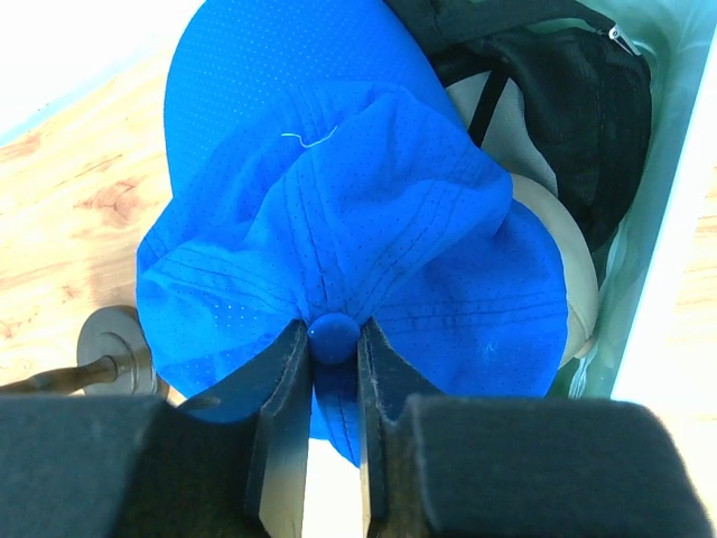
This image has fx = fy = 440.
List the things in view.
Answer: Blue cap, black fabric item with a zip, pale fabric item, teal container, gripper, dark round base with a rod, wood-grain surface
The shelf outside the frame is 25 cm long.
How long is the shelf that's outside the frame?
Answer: The shelf is 25 cm long.
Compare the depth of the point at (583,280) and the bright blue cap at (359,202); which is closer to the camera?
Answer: bright blue cap
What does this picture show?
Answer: A gripper is closed on the top of a blue cap, with other fabric items in a pale teal container beside it on a wood-grain surface.
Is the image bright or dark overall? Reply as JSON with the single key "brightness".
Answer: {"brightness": "bright"}
